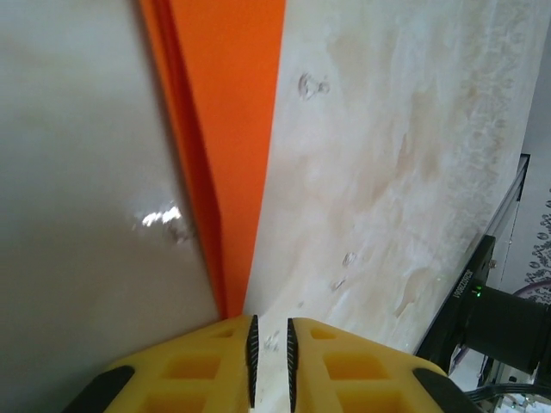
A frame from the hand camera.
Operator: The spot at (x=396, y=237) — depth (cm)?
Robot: About 17.0cm.
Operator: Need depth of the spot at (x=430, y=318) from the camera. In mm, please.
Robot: The camera is 274mm from the spot at (x=430, y=318).
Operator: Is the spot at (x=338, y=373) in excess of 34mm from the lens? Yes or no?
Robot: yes
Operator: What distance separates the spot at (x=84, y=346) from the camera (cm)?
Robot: The depth is 6.3cm.
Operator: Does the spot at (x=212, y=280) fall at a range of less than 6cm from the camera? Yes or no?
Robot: no
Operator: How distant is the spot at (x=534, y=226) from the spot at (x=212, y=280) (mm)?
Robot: roughly 637mm
